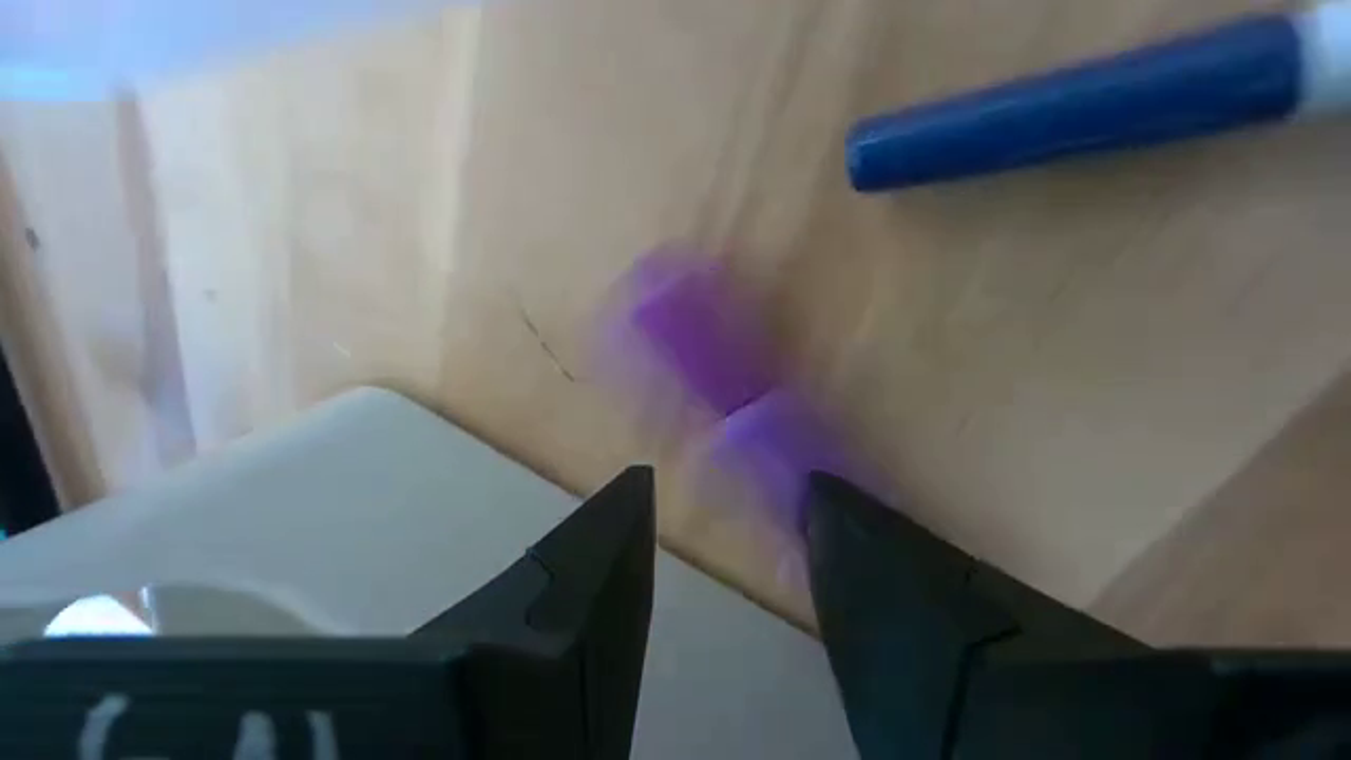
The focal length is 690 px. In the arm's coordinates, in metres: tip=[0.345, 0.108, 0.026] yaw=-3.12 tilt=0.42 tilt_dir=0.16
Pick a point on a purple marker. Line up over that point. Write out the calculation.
Purple marker: pixel (708, 364)
Going straight down, the gripper lands at: (776, 455)
Error right in the image: about -0.014 m
Error up in the image: about 0.016 m
Image right, in the arm's axes = (cos(yaw), sin(yaw)) = (cos(-3.12), sin(-3.12)) = (-1.000, -0.022)
Image up, in the arm's axes = (-sin(yaw), cos(yaw)) = (0.022, -1.000)
Move = error right * image right + error up * image up = -0.014 * (-1.000, -0.022) + 0.016 * (0.022, -1.000) = (0.014, -0.016) m
Target = tip + move = (0.345, 0.108) + (0.014, -0.016) = (0.359, 0.092) m
Length of the move = sqrt(0.014^2 + (-0.016)^2) = 0.021 m
Lined up to begin with (within 0.02 m)? 0.021 >= 0.02, so no
